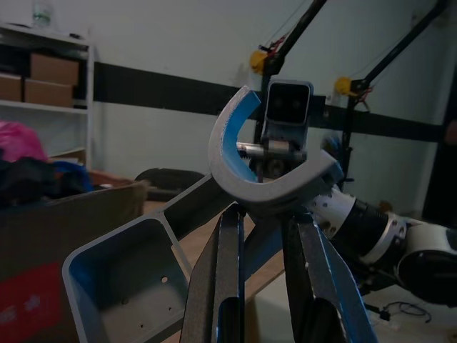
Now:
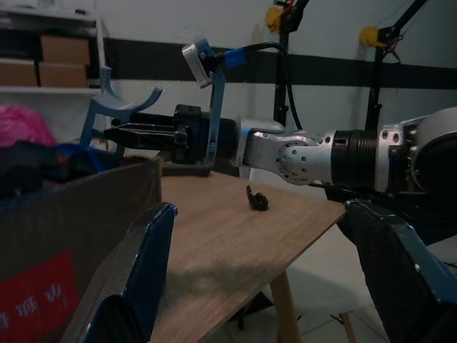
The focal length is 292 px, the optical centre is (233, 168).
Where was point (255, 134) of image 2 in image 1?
moved
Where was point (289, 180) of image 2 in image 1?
moved
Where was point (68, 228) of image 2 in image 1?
[57, 240]
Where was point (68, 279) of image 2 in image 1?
[49, 290]
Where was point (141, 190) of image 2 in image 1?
[126, 210]
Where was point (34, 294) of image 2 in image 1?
[16, 301]
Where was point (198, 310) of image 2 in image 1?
hidden
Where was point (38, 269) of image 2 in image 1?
[23, 277]
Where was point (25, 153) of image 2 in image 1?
[31, 168]
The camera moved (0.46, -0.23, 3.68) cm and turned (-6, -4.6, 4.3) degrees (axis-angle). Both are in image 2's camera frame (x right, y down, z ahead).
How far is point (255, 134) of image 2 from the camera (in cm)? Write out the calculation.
Match in image 1: it moved, so can't triangulate
Depth ≈ 32.9 cm
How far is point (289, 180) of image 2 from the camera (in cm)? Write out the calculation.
Match in image 1: it moved, so can't triangulate
Depth ≈ 33.3 cm
